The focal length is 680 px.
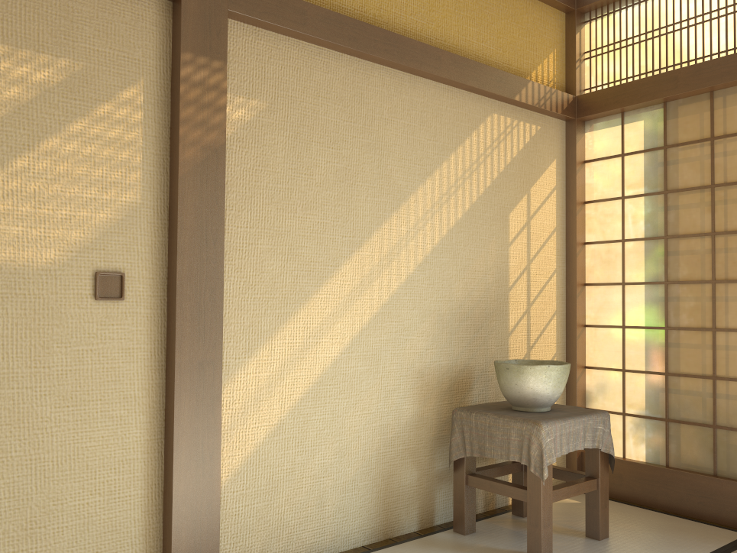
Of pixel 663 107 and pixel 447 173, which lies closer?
pixel 447 173

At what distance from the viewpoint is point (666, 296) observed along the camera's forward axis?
370 cm

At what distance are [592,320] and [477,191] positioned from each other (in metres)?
1.13

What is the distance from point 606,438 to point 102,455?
7.16 feet

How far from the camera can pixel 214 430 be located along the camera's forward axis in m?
2.54

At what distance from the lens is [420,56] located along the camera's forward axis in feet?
10.8

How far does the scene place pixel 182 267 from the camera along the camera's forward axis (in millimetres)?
2482

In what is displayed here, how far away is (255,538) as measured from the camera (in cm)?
272

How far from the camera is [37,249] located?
225 cm

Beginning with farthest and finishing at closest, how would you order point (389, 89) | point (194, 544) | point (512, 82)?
1. point (512, 82)
2. point (389, 89)
3. point (194, 544)

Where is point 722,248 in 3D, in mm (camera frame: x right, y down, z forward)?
(1827, -144, 3481)

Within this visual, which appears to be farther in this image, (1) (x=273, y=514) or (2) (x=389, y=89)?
(2) (x=389, y=89)

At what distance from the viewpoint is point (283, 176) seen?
2.86 m

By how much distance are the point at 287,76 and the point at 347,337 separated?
3.80ft

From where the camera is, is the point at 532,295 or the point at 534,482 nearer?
the point at 534,482

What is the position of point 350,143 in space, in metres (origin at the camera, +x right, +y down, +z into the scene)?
(-0.08, -0.60, 3.09)

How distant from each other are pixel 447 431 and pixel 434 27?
205 cm

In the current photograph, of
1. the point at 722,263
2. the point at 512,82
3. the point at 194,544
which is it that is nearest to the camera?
the point at 194,544

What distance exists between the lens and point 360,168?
312 cm

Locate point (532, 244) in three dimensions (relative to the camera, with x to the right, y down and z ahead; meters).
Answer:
(0.95, -0.18, 3.91)

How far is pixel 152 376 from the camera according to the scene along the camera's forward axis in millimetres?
2482

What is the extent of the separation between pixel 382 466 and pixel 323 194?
1.28 metres

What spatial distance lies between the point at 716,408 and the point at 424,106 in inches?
84.9
